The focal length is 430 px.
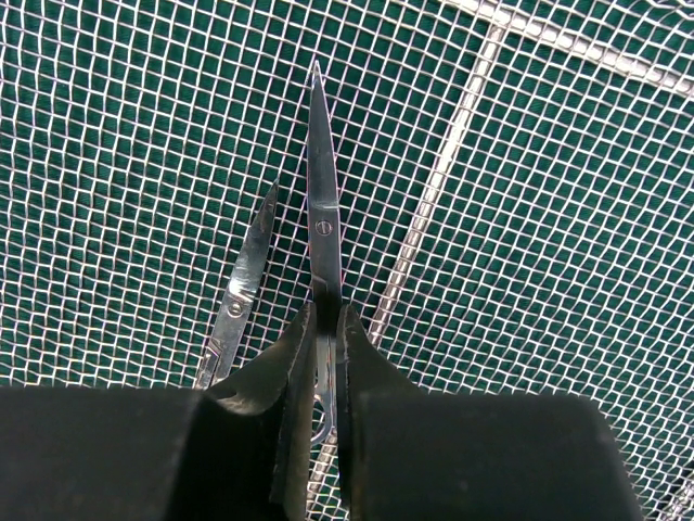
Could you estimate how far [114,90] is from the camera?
12.6 cm

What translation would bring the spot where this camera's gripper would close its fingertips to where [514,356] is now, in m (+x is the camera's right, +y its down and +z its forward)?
(0.069, 0.017, 0.010)

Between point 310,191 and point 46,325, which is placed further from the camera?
point 46,325

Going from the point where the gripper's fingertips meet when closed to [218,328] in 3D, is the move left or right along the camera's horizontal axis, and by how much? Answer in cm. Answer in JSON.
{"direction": "left", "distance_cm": 3.9}

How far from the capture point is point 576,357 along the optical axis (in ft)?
0.526

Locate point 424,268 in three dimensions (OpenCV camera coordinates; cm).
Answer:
(2.6, 0.1, 14.6)

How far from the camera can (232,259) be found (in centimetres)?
14.5

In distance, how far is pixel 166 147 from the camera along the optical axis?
0.430 feet

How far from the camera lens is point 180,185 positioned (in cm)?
13.6

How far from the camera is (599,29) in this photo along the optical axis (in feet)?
0.398

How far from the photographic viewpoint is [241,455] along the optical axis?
52mm

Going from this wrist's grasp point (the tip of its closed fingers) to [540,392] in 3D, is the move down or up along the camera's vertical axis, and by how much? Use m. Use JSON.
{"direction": "down", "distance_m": 0.032}

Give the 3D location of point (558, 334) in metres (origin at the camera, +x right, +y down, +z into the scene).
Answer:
(0.078, 0.025, 0.155)

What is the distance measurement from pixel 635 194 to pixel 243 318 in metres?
0.138

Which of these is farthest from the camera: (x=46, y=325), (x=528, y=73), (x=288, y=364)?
(x=46, y=325)

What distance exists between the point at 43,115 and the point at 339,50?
0.303 feet

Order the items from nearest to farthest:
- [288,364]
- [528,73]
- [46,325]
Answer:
[288,364] → [528,73] → [46,325]

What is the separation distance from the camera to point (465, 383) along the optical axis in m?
0.162

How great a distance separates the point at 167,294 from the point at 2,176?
63 millimetres

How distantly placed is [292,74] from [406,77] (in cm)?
3.4

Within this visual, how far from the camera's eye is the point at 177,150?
0.132 meters

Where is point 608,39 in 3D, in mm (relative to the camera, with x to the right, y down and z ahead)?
(76, -66, 122)

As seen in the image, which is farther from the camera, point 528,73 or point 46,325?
point 46,325

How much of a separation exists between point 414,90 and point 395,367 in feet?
0.274

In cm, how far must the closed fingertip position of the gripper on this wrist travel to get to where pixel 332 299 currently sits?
1.1

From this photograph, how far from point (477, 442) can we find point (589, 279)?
14.0 cm
